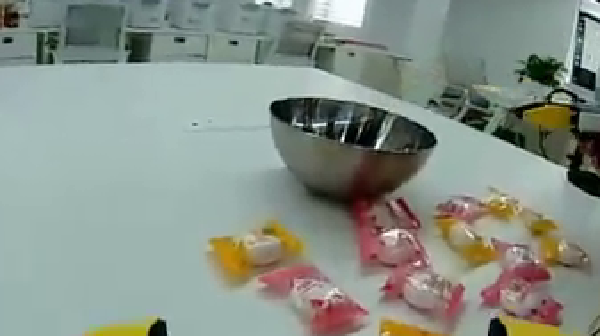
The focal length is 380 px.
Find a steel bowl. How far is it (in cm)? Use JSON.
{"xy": [346, 148], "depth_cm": 35.1}
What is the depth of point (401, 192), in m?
0.489
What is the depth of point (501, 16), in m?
4.575
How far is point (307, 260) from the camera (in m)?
0.315
